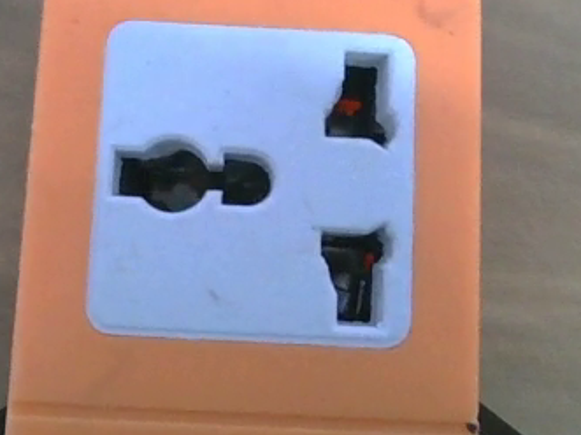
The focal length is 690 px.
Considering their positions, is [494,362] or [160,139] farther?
[494,362]

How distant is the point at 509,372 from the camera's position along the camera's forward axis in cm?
10.9

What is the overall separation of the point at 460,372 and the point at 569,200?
2.01 inches

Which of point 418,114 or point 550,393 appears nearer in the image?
point 418,114

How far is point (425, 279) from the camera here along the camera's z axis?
0.242ft

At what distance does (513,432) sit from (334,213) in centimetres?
3.1

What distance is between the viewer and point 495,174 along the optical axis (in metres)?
0.112

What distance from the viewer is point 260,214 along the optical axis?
0.236 ft

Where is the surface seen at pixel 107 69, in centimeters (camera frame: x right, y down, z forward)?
(-2.0, -1.6, 7.2)

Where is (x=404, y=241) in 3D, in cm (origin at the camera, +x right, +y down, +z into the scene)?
(1.2, 0.2, 7.4)

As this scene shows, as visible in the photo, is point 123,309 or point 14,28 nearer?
point 123,309

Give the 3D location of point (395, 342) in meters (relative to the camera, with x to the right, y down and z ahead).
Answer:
(0.011, 0.013, 0.072)

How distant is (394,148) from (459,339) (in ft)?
0.069

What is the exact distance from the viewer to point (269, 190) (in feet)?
0.247

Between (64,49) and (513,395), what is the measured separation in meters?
0.082

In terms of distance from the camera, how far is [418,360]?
0.073m

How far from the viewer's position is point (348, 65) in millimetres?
78

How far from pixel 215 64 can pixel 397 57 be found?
2.0 cm

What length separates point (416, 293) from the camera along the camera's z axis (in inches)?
2.89

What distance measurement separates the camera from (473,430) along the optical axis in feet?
0.242
